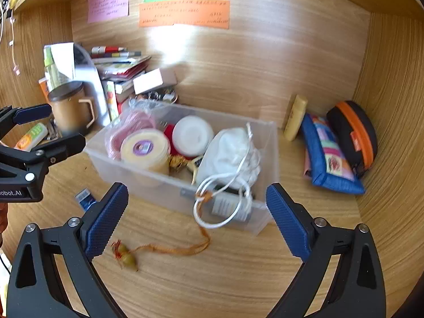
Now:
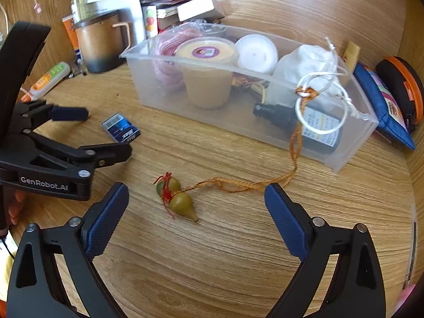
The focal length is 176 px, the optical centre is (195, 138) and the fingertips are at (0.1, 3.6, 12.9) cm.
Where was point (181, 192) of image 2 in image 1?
[127, 253]
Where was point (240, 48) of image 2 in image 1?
[179, 131]
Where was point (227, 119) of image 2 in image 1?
[163, 197]
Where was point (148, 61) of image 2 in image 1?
[101, 158]
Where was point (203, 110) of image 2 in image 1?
[147, 188]
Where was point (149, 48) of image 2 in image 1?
[103, 143]
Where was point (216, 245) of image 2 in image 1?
[150, 286]
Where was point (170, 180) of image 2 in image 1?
[119, 245]
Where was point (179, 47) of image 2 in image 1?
[124, 142]
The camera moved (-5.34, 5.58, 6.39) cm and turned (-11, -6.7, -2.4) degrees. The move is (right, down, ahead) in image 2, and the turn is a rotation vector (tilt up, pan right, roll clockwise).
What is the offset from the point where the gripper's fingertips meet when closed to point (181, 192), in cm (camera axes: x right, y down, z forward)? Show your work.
Same point in image 1: (127, 253)
Lens distortion: too large to triangulate
Depth ≈ 12.6 cm
Right of the camera ≈ -1.1 cm
Down from the camera ≈ 4.0 cm
Offset = (right, down, depth) − fingertips = (-1.1, 4.0, 12.6) − (0.1, 3.6, 12.9) = (-1.2, 0.4, -0.3) cm
Would the fingertips close on that exact spot? yes
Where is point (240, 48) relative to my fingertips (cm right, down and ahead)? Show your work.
Same point in image 1: (179, 131)
Lens distortion: too large to triangulate
Depth ≈ 21.7 cm
Right of the camera ≈ 6.2 cm
Down from the camera ≈ -12.5 cm
Offset = (right, down, depth) − fingertips = (6.2, -12.5, 21.7) − (0.1, 3.6, 12.9) = (6.1, -16.1, 8.8) cm
Would the fingertips close on that exact spot? no
